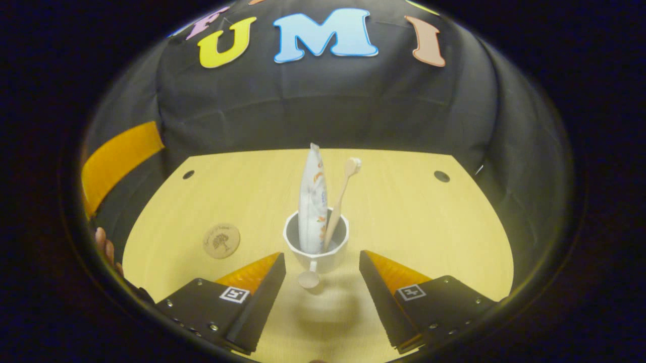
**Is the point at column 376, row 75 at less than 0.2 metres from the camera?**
no

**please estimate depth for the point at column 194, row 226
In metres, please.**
0.295 metres

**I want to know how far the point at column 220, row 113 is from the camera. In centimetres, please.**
59.2 centimetres

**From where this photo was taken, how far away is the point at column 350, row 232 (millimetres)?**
287 millimetres

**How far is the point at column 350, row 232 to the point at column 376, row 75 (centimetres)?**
54.7 centimetres

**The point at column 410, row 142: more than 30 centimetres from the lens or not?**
yes

